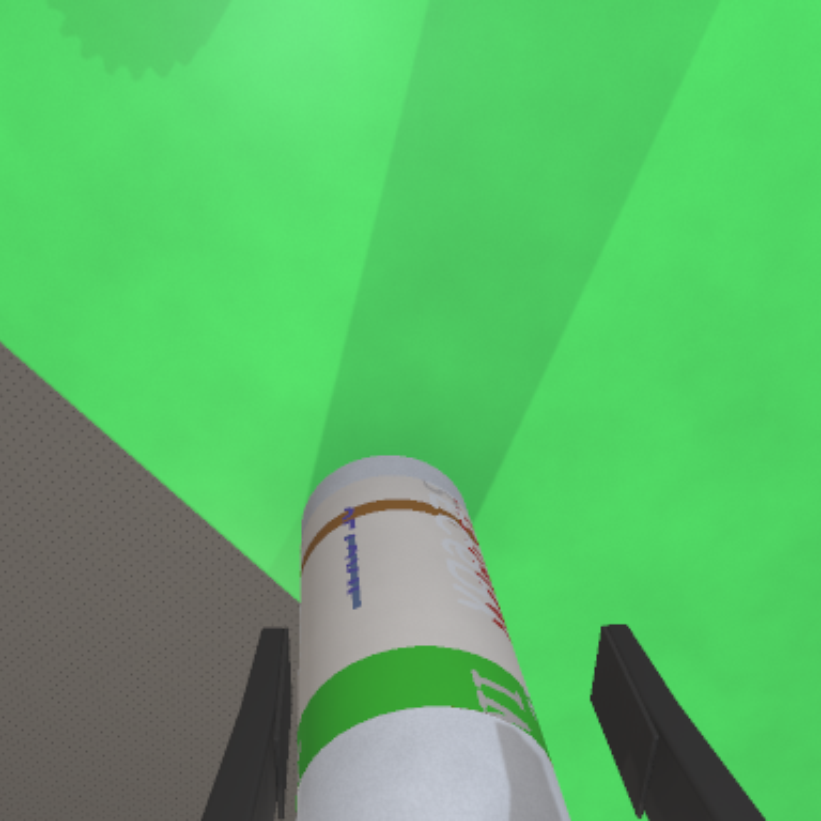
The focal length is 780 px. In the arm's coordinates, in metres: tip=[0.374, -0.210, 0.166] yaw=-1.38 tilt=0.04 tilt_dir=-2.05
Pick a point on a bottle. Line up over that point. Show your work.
Bottle: pixel (409, 661)
Where the gripper would land: (385, 398)
Offset right in the picture ≈ -0.004 m
Offset up in the picture ≈ -0.024 m
Picture right, in the arm's axes = (cos(yaw), sin(yaw)) = (cos(-1.38), sin(-1.38)) = (0.190, -0.982)
Picture up, in the arm's axes = (-sin(yaw), cos(yaw)) = (0.982, 0.190)
Move = offset right * picture right + offset up * picture up = -0.004 * (0.190, -0.982) + (-0.024) * (0.982, 0.190) = (-0.024, -0.001) m
Goal = tip + move = (0.374, -0.210) + (-0.024, -0.001) = (0.350, -0.211) m
Distance to move = sqrt((-0.024)^2 + (-0.001)^2) = 0.024 m
Lined up to begin with (within 0.02 m)? 0.024 >= 0.02, so no
